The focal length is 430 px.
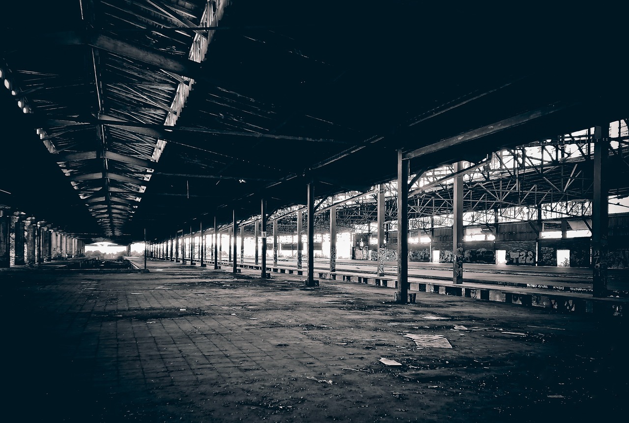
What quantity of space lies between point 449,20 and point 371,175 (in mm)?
10206

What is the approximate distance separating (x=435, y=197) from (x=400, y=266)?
31.5 meters

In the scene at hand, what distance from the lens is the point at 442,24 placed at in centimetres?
697

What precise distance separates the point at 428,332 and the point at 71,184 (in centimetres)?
1980

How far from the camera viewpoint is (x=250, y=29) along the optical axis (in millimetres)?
7066

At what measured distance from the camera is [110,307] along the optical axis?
1088 cm

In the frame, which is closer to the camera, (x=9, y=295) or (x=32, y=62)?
(x=32, y=62)

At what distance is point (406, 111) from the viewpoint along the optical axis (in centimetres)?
1068

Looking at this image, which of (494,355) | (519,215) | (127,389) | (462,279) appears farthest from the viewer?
(519,215)

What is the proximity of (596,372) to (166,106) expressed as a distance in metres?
11.5

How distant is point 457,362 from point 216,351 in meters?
3.24

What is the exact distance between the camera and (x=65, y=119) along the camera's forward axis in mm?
10359

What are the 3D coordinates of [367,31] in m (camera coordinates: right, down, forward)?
(0.89, -3.02, 7.16)

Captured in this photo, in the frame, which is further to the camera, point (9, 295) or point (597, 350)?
point (9, 295)

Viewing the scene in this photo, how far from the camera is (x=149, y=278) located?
22719 mm

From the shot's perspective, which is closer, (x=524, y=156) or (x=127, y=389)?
(x=127, y=389)

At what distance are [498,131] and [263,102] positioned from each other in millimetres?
5499

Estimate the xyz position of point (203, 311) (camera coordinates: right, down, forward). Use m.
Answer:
(-2.68, 2.40, 10.29)

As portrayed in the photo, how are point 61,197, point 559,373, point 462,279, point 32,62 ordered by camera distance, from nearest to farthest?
point 559,373, point 32,62, point 462,279, point 61,197

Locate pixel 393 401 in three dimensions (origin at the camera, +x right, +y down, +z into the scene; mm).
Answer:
(743, 1790, 4031)

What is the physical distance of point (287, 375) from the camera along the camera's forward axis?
4.84 meters

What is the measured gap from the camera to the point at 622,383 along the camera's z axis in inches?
186

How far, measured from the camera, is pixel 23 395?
4.07 metres
